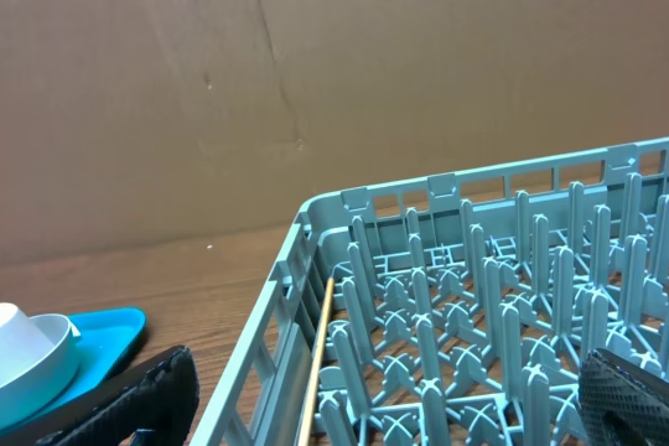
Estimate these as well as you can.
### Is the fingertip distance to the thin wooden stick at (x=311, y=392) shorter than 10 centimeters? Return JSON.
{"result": false}

